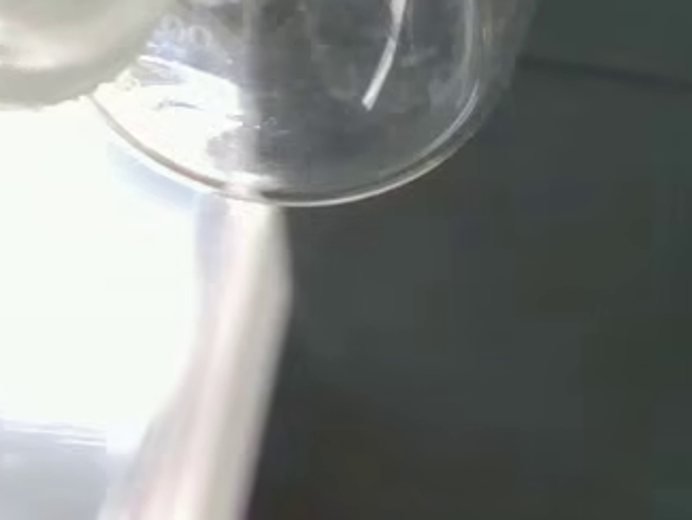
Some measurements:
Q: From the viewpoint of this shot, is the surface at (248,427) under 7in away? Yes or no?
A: no
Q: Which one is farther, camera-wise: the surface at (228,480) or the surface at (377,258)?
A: surface at (377,258)
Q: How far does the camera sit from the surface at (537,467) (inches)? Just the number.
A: 13
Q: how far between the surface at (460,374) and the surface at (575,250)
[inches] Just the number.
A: 2
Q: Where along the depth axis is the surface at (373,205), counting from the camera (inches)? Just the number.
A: 15
